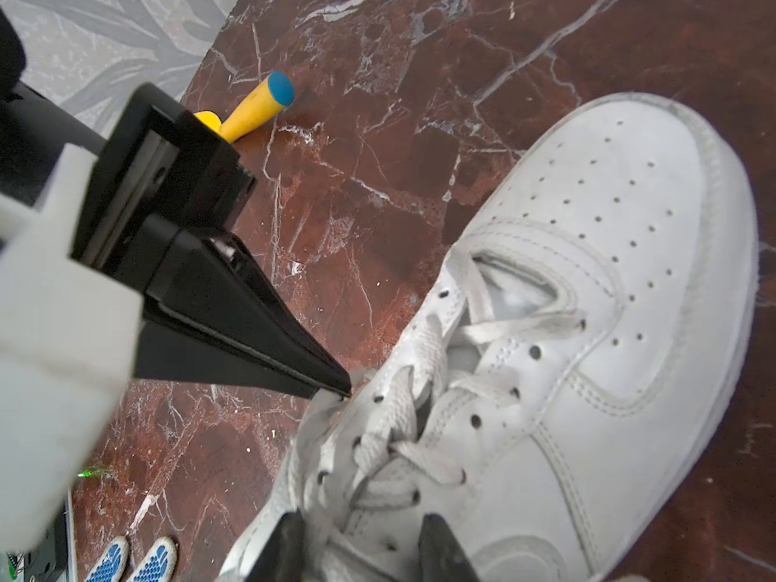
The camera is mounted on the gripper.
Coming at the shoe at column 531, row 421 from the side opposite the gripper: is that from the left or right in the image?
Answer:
right
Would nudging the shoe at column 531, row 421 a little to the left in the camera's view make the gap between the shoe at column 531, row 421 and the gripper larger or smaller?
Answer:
smaller
